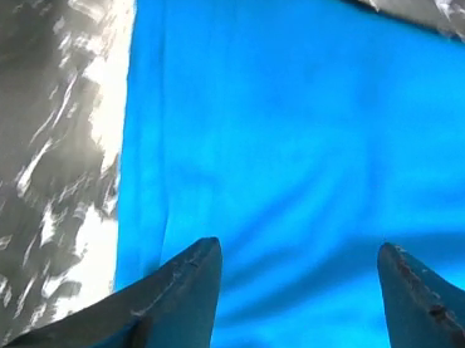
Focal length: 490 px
<question>How far ahead of the fingertips, along the approach axis, is the blue cloth at column 306, row 128?
(A) 30 millimeters
(B) 56 millimeters</question>
<answer>(B) 56 millimeters</answer>
